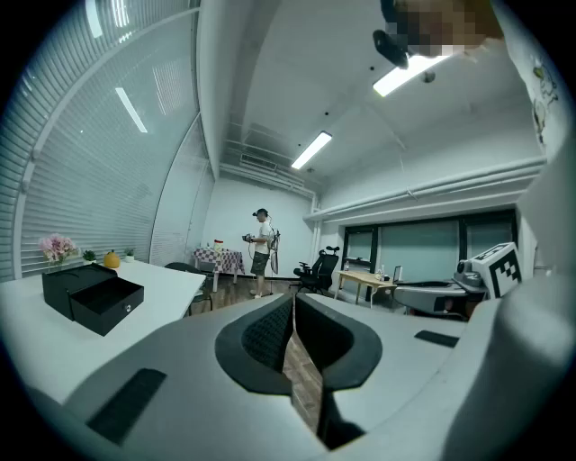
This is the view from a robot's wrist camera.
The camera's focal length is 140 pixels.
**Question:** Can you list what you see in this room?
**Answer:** There is a white table with a black drawer box and pink flowers, a person standing at the back, an office chair, a wooden desk, a table with a checked cloth, and ceiling lights.

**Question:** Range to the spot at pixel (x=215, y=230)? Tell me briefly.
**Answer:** It's about 3.38 m away.

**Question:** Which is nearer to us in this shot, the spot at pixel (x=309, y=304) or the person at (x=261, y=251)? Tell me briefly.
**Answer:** The closer one is the spot at pixel (x=309, y=304).

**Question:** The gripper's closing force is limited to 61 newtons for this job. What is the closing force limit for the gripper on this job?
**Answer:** The gripper's closing force is limited to 61 newtons.

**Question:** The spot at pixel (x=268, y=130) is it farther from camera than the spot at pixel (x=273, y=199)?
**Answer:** nope

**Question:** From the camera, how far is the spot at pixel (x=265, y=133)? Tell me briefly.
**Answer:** Approximately 2.89 m.

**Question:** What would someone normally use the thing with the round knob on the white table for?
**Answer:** Storing small items.

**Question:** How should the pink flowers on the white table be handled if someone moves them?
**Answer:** Gently, without crushing the petals.

